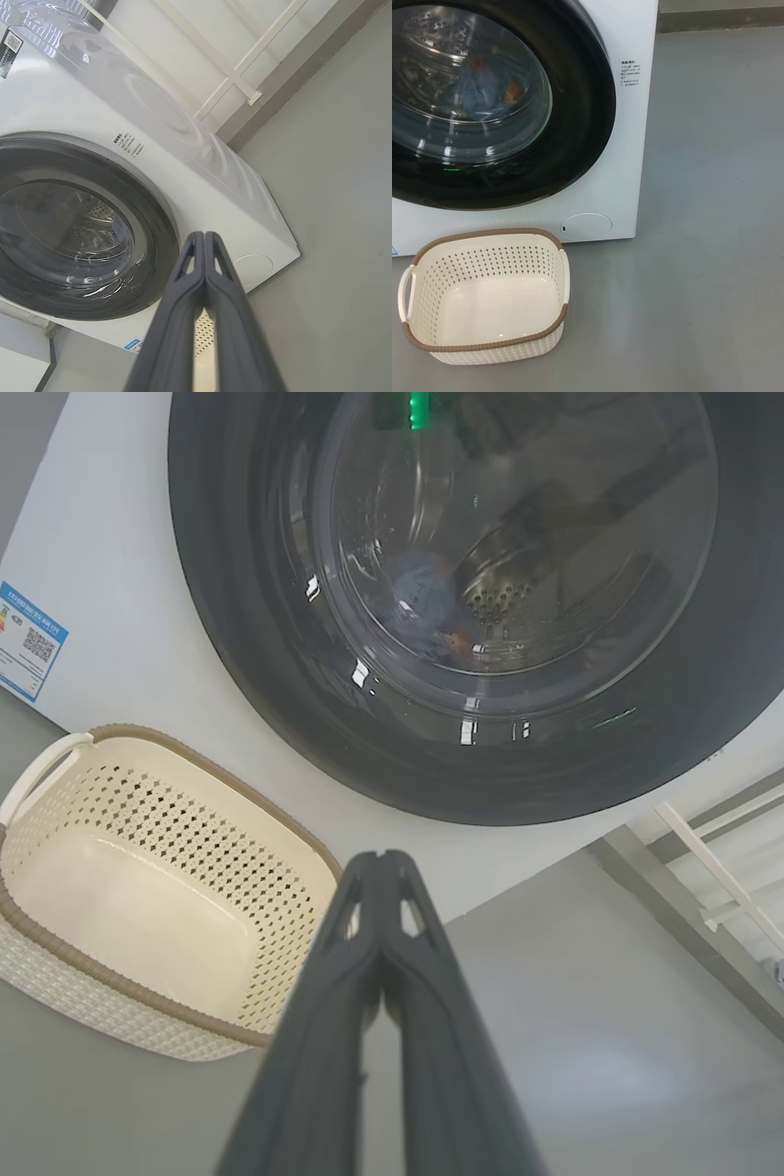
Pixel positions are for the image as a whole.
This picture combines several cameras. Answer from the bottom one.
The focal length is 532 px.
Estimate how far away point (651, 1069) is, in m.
1.031
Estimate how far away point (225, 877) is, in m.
0.564
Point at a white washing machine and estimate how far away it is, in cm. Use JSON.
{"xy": [115, 578], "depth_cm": 43.2}
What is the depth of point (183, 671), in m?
0.475
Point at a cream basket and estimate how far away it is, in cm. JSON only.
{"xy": [58, 985], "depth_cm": 35.3}
